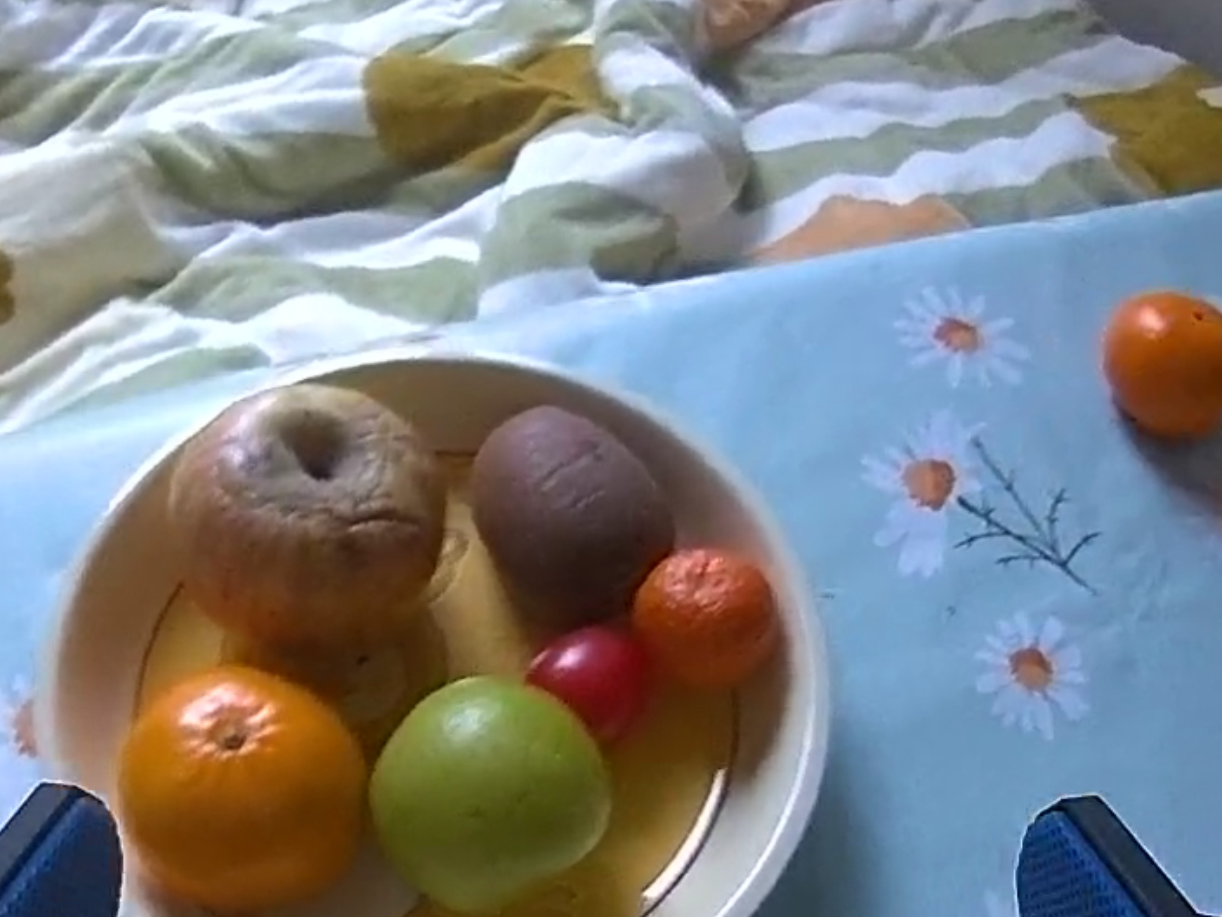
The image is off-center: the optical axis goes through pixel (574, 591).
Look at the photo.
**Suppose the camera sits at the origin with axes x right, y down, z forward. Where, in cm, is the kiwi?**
0.0, 0.5, 27.5

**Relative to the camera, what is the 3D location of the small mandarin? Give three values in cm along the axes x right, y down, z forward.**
3.1, 3.0, 25.5

